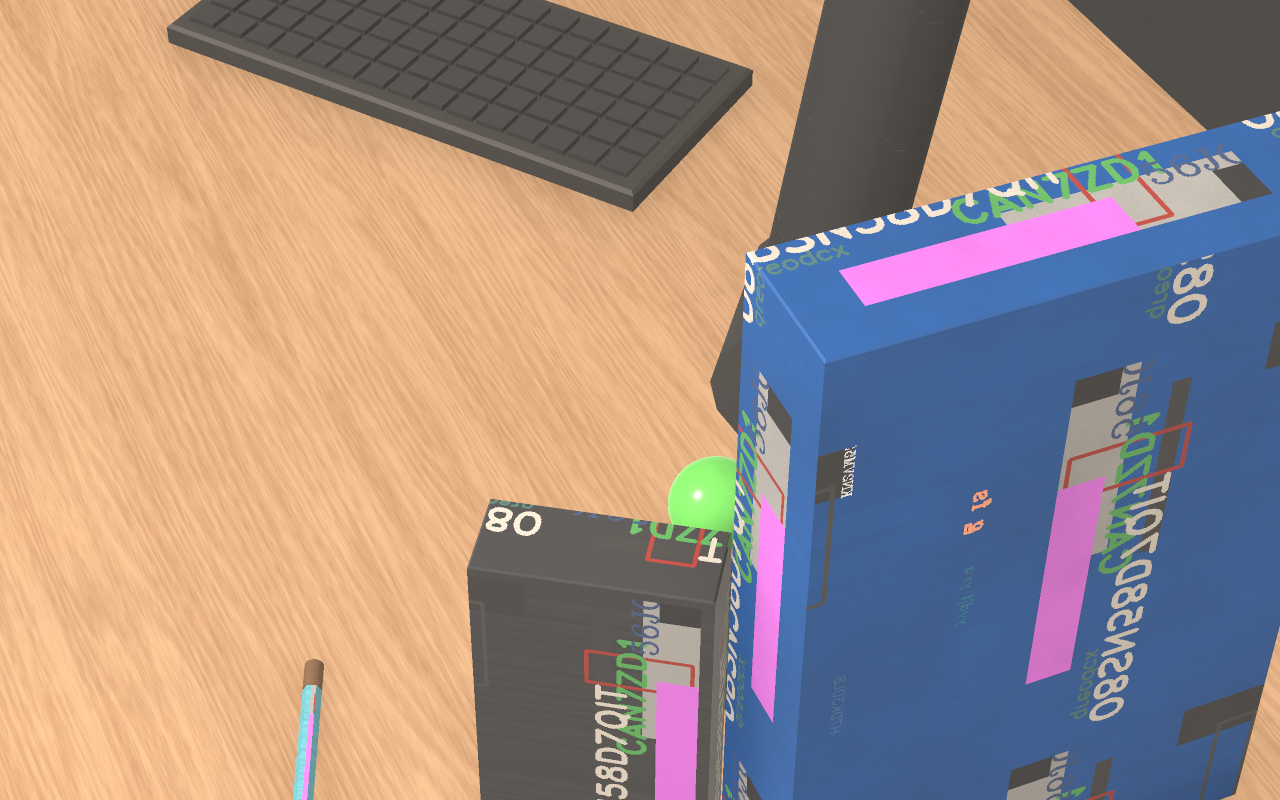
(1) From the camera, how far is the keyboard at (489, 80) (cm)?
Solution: Roughly 135.0 cm
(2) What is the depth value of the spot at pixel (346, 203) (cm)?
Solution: Roughly 129.8 cm
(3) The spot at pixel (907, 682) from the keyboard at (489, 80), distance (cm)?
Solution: Roughly 57.6 cm
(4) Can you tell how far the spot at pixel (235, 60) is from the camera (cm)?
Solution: Roughly 138.1 cm
